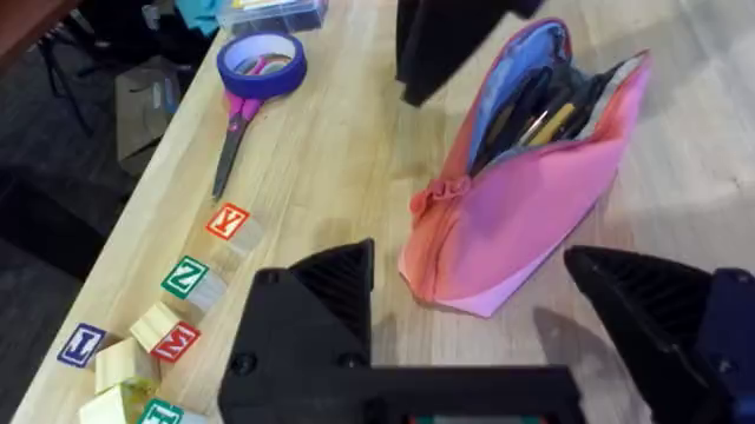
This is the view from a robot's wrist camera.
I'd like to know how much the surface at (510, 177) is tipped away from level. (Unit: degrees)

63 degrees.

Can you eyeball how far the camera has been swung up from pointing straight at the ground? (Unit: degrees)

36 degrees.

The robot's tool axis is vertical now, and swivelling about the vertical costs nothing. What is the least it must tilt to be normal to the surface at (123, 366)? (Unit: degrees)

5 degrees.

